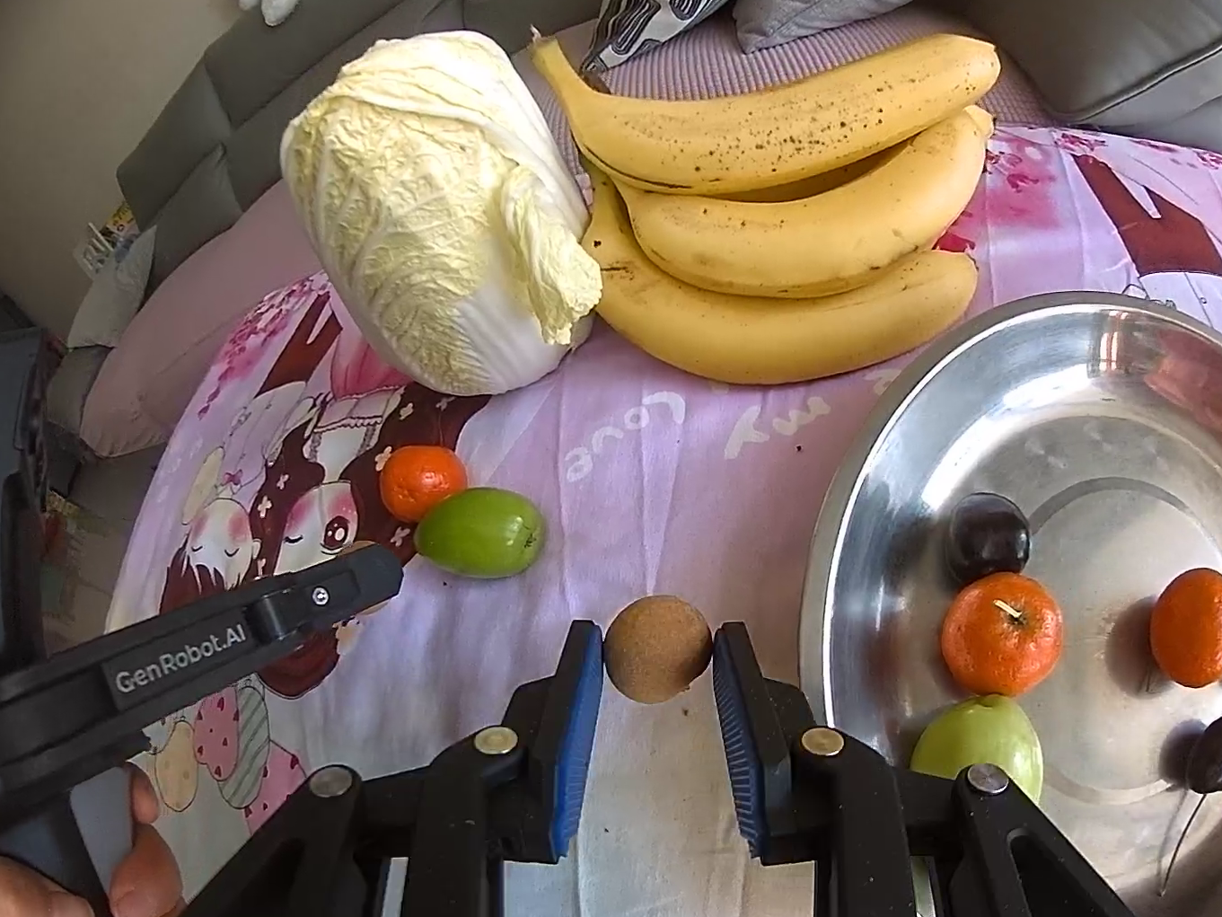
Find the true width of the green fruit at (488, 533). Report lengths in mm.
35 millimetres, roughly.
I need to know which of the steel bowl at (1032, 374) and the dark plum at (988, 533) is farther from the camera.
The steel bowl, it's more distant.
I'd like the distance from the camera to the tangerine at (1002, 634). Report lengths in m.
The depth is 0.125 metres.
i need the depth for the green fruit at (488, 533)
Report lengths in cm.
Its depth is about 20.2 centimetres.
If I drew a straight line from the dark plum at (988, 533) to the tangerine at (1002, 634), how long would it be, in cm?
About 3.3 centimetres.
